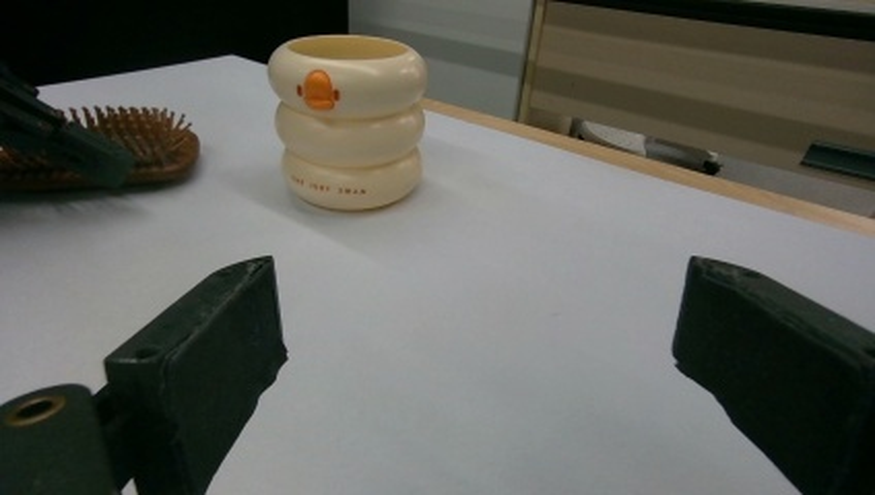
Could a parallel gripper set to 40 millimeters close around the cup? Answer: no
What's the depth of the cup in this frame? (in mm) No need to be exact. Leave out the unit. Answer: 256
